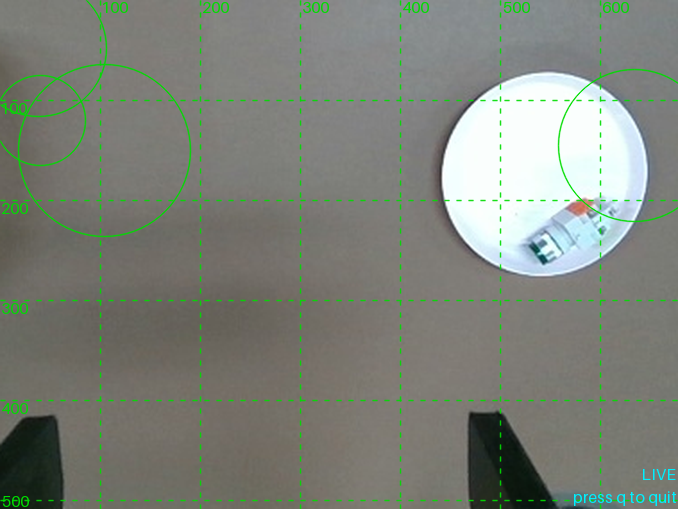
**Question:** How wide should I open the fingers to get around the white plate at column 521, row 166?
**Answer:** ~18.6 cm

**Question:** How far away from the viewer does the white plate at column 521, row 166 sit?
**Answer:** ~63.5 cm

